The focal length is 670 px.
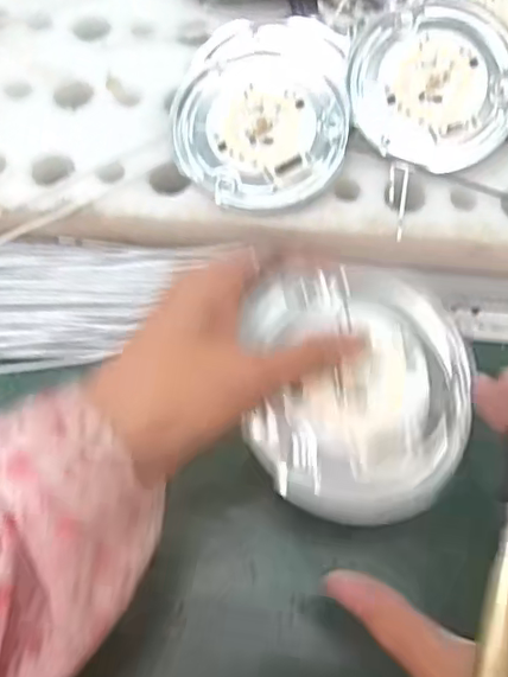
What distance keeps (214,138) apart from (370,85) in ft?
0.333

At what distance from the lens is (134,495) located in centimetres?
24.1

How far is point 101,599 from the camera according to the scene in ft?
0.779

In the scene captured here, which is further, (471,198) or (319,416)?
(471,198)

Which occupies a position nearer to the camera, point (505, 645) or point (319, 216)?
point (505, 645)

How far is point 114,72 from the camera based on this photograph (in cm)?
42.8

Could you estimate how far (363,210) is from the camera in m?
0.383

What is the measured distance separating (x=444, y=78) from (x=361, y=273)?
16.7 cm

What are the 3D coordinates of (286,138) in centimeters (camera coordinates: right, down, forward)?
(1.9, -11.8, 38.8)

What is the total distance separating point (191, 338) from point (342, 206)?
172 mm

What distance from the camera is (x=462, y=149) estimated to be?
39.0 cm

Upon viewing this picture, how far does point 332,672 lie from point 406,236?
22.3 centimetres

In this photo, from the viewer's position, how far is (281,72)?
39.9cm

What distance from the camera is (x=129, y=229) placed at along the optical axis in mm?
386

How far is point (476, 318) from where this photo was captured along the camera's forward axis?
0.393 meters

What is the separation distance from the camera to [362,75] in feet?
1.306

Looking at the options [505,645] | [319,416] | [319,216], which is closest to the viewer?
[505,645]

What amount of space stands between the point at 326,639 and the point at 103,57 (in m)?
0.370

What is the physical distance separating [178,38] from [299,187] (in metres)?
0.151

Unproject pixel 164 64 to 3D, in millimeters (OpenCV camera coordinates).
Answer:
(-59, -180, 433)

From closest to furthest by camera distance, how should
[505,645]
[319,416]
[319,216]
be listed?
[505,645] < [319,416] < [319,216]

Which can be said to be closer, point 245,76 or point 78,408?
point 78,408

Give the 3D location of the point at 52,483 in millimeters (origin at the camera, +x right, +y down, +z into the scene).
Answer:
(-63, 45, 217)
